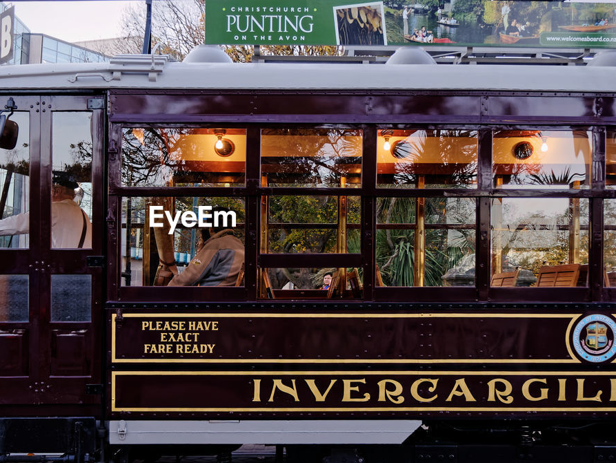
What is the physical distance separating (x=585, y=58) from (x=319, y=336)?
328 cm

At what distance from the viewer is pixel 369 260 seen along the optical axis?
17.9ft

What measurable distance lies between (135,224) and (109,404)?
133 centimetres

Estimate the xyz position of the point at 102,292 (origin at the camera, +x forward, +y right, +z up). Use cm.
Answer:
(536, -152, -45)

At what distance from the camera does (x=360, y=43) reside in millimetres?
6640

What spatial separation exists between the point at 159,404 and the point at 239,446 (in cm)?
76

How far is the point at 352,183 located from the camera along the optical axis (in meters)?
5.46

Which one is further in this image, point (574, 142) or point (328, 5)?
point (328, 5)

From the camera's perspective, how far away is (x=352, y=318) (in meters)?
5.43

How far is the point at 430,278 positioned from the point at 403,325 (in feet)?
1.33

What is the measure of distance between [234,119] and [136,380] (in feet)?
6.71

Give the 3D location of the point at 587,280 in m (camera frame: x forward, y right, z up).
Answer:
(5.60, 2.06, -0.36)

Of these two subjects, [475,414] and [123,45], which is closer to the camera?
[475,414]

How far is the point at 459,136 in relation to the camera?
562 centimetres

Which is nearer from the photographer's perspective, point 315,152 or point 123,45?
point 315,152

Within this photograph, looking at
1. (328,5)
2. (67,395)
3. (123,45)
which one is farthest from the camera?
(123,45)

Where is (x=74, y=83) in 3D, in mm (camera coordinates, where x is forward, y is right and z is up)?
(5424, -1758, 1113)

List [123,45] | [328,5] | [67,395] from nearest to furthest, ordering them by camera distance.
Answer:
[67,395]
[328,5]
[123,45]

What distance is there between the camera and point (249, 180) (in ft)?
17.7

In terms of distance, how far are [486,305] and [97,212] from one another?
9.67 feet

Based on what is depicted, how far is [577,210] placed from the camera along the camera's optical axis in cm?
559

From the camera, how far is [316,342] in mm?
5412

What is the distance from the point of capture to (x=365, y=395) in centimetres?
546
